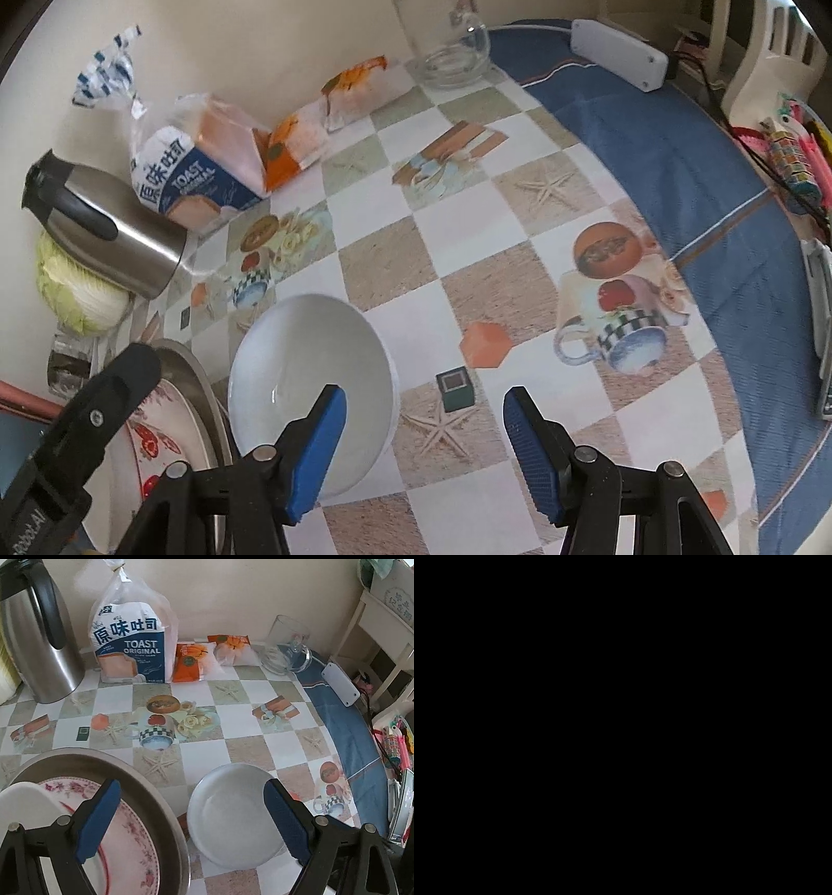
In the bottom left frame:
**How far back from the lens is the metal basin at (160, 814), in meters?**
About 0.167 m.

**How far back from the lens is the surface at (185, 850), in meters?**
About 0.150 m.

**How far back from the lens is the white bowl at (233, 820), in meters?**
About 0.204 m.

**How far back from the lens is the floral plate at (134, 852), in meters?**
About 0.156 m.

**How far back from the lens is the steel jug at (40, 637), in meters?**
About 0.182 m.

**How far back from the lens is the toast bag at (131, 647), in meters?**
About 0.249 m.

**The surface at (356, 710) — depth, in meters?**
About 0.403 m.

